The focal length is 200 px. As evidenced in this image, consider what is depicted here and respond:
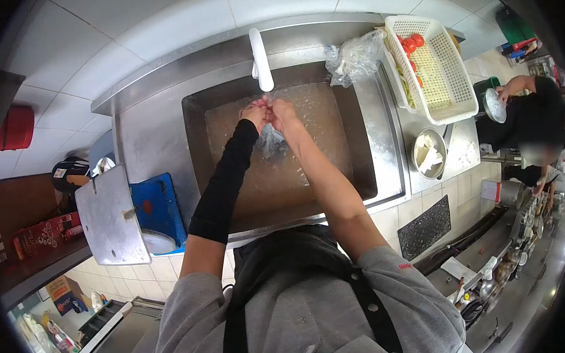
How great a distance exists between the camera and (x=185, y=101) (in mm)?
633

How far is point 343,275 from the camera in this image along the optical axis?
0.274m

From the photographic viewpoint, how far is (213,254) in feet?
1.035

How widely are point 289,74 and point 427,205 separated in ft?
5.627

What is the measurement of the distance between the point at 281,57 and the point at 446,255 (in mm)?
2109

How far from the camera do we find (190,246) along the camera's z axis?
1.022 ft

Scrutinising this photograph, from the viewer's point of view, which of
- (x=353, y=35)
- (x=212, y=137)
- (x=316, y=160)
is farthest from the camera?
(x=212, y=137)

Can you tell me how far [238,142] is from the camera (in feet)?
1.475

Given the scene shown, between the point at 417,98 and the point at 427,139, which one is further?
the point at 427,139

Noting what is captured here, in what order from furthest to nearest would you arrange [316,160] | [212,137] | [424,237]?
[424,237], [212,137], [316,160]

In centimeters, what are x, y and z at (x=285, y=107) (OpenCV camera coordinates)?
(0.9, -17.8, 49.4)

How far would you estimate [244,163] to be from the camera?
0.449 metres

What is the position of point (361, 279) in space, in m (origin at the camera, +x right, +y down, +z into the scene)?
(0.120, 0.157, 0.255)

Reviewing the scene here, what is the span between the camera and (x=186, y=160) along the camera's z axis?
63.1 cm

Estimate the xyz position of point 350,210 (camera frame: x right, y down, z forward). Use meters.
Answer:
(0.132, 0.066, 0.368)

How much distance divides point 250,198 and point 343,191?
0.595m

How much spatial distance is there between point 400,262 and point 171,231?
2.159 ft

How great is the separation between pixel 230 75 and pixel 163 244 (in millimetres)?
617

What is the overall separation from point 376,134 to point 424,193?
4.615ft

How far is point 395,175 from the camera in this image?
63.6cm

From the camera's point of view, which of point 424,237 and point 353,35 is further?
point 424,237

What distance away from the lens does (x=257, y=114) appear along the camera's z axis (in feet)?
1.628

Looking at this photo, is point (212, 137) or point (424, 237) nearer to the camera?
point (212, 137)
